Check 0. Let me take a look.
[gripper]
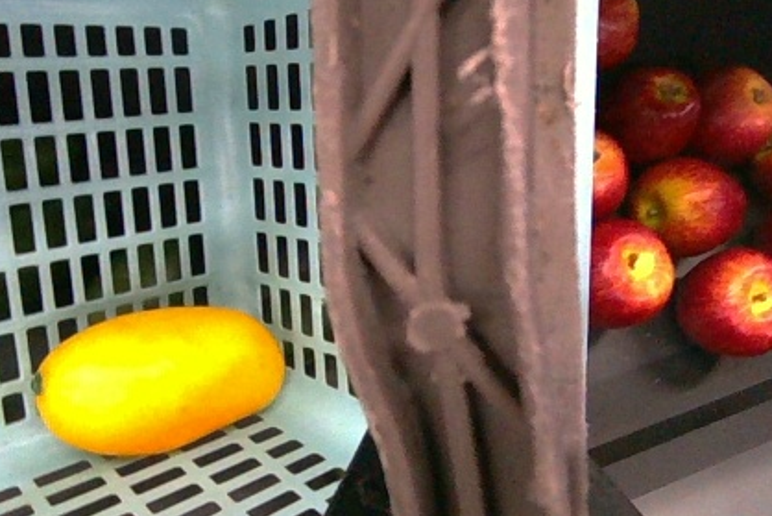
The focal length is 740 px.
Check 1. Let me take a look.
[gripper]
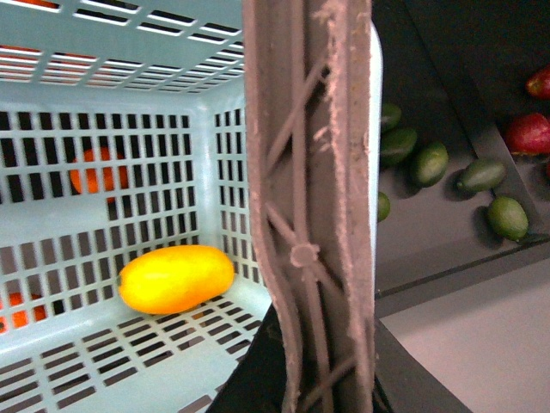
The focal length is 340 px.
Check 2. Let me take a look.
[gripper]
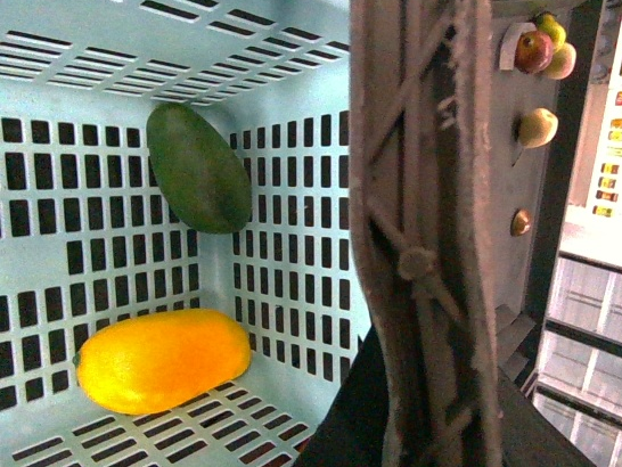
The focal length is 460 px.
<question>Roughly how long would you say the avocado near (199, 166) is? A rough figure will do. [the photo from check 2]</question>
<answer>Approx. 98mm</answer>
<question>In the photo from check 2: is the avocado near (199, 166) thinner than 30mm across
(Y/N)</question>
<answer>N</answer>
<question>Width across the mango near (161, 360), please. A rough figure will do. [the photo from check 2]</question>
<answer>Approx. 65mm</answer>
